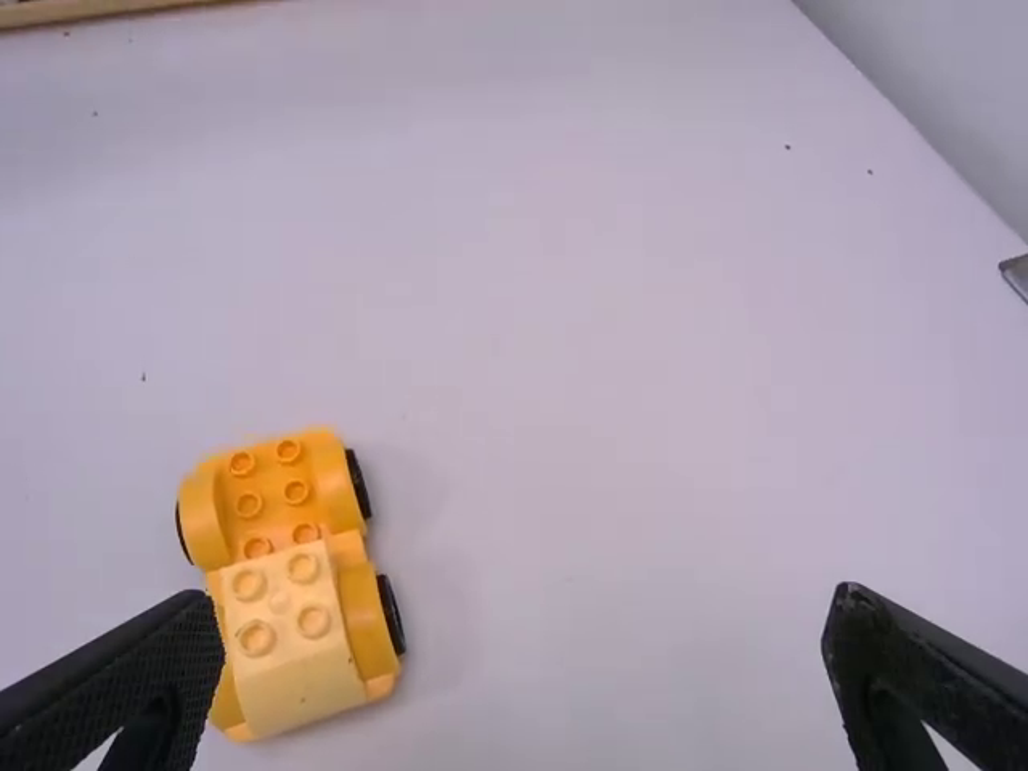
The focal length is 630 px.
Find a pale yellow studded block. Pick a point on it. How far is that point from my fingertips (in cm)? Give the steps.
Where the fingertips would meet: at (520, 624), depth ≈ 9.5 cm
Pale yellow studded block: at (288, 632), depth ≈ 17.7 cm
Ahead = object depth - fingertip depth = 17.7 - 9.5 = 8.2 cm
Right of the fingertips ≈ -6.5 cm
Down from the fingertips ≈ 3.3 cm
Straight-line distance = sqrt(ahead^2 + right^2 + down^2) = sqrt(8.2^2 + (-6.5)^2 + 3.3^2) = 11.0 cm
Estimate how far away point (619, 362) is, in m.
0.278
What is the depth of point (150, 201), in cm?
30.1
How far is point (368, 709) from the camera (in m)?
0.206
